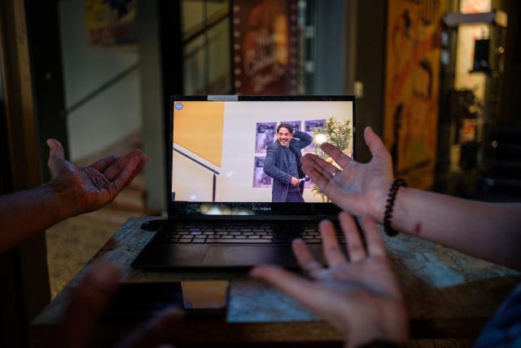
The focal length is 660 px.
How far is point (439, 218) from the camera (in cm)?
89.9
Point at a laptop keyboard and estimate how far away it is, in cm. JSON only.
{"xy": [241, 233], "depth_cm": 100.8}
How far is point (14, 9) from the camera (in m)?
1.328
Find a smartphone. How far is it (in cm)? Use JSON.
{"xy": [166, 298], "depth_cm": 82.8}
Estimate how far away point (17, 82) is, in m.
1.342
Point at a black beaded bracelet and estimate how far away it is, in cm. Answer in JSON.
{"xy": [391, 206], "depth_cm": 92.9}
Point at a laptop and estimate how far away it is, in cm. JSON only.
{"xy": [245, 180], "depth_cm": 108.3}
